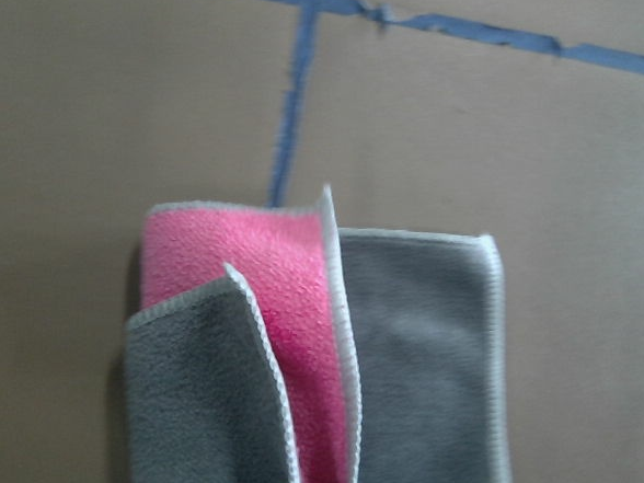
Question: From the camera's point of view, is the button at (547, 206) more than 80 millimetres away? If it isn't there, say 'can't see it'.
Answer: can't see it

